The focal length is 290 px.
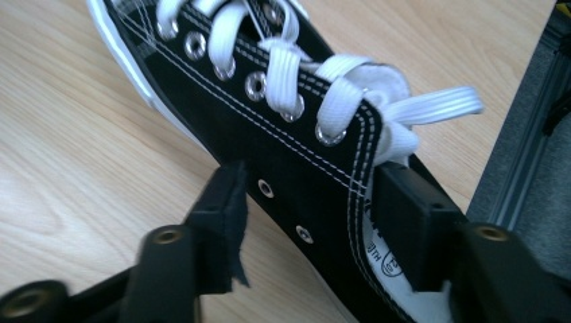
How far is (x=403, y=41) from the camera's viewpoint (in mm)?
193

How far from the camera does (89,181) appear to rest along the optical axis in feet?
0.47

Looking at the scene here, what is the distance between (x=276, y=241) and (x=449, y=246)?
0.314 ft

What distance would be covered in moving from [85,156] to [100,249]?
0.153ft

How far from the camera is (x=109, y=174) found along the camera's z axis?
0.480 feet

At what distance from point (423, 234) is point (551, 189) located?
1243mm

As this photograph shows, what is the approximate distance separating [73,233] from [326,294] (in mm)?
128

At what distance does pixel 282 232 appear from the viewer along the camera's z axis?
0.15 metres

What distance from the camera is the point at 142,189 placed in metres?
0.15

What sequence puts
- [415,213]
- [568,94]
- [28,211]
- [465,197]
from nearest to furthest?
1. [415,213]
2. [28,211]
3. [465,197]
4. [568,94]

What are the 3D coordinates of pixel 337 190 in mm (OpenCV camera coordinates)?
(16, 9, 88)

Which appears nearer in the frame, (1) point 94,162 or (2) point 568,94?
(1) point 94,162

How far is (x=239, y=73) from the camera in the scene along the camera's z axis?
0.09 meters

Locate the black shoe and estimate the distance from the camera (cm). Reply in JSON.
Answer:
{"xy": [283, 135], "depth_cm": 8.9}

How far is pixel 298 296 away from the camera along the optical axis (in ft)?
0.49

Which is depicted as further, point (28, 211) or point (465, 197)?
point (465, 197)

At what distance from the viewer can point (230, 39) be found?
0.09 meters

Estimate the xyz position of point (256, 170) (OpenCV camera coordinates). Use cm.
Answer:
(-1.0, 0.3, 10.7)
